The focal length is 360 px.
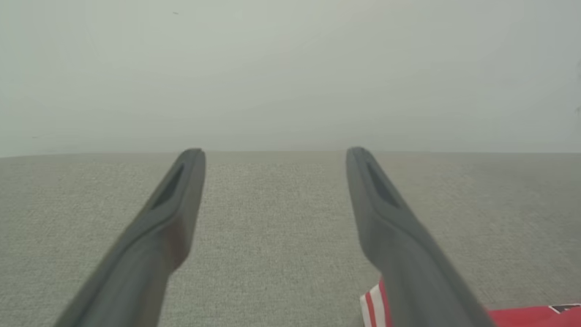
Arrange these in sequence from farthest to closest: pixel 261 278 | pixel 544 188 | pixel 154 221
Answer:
pixel 544 188, pixel 261 278, pixel 154 221

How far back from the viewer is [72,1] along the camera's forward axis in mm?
550

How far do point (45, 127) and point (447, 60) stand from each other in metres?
0.77

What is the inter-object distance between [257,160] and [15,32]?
47.0cm

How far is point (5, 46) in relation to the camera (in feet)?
1.88

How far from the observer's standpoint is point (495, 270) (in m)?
0.32

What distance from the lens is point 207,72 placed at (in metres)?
0.63

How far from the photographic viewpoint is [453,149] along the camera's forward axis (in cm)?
77.7

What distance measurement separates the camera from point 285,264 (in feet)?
1.02

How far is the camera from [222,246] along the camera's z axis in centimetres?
32.6

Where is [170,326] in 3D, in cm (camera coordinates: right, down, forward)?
(-8.3, 11.2, 25.6)

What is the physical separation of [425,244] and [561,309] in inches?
11.49

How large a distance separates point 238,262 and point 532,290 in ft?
0.80

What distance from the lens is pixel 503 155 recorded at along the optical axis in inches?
21.24

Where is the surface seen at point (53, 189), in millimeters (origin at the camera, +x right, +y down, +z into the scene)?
(-263, 29, 397)

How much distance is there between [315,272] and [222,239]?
90 millimetres

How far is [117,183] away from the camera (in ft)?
1.36

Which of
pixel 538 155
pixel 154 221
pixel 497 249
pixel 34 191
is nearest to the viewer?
pixel 154 221

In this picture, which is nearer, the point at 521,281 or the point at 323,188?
the point at 521,281

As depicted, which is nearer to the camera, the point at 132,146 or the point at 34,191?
the point at 34,191

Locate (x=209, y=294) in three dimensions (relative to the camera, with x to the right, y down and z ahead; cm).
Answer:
(-6.1, 9.9, 28.1)

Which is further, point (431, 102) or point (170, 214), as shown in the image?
point (431, 102)

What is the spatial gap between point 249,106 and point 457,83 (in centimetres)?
41.3
